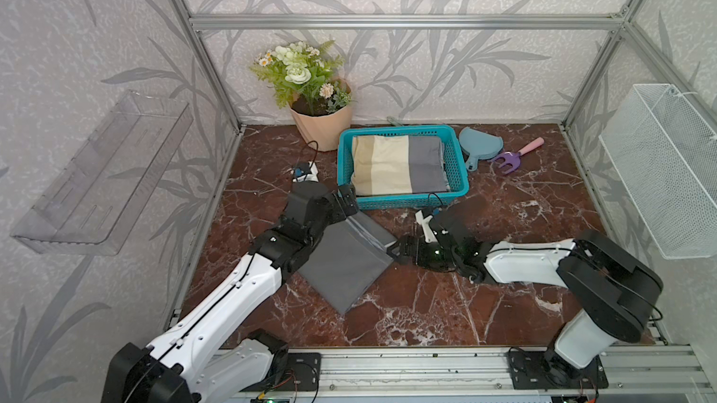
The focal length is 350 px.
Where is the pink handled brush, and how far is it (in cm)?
(538, 141), 116.7 cm
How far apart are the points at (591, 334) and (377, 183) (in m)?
0.594
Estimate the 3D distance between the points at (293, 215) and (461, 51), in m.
0.738
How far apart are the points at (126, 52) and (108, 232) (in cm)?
42.4
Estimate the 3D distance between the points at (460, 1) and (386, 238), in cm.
66.8
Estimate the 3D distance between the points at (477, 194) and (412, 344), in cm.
45.7
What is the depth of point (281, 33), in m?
1.008
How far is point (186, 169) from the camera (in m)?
0.995
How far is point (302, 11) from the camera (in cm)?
95.8
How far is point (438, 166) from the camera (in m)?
1.040
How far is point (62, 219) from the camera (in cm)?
61.6
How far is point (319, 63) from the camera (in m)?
0.960
